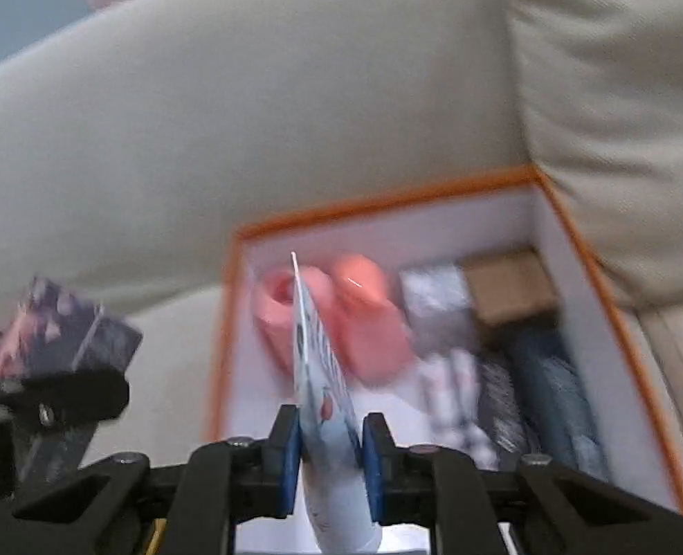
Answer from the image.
The card box at (66, 331) is at a depth of 5.9 inches.
Along the camera's viewing axis, the white lotion tube at (326, 389) is 5.1 inches out.
The spot at pixel (477, 66) appears at a camera distance of 15.4 inches.
The spot at pixel (403, 392) is more remote from the camera than the spot at pixel (604, 10) by 3.3 inches.
When the brown carton at (512, 281) and the spot at pixel (97, 399) are compared by distance to the camera, the closer is the spot at pixel (97, 399).
In the real scene, the card box at (66, 331) and the brown carton at (512, 281) are separated by 11.2 inches, point to point.
The camera is separated from the spot at pixel (252, 198) by 18.0 inches.
The segment joining the spot at pixel (477, 66) and the white lotion tube at (326, 389) has a length of 13.8 inches.
